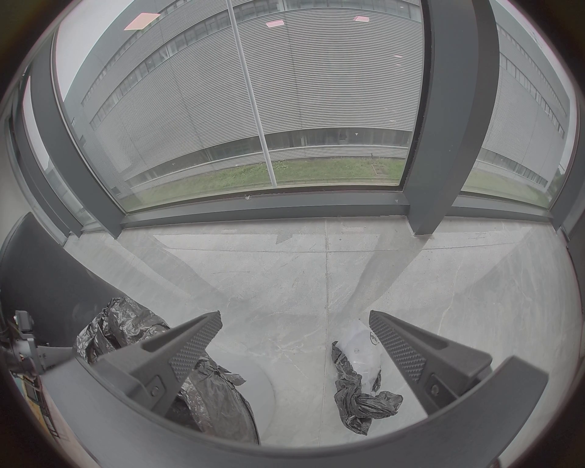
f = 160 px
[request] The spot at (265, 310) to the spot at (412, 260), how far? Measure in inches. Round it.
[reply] 15 inches
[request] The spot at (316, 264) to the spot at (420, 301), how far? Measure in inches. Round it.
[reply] 10 inches
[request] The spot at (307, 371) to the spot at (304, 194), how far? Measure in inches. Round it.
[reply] 17 inches
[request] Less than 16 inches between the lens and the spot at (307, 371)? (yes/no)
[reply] yes
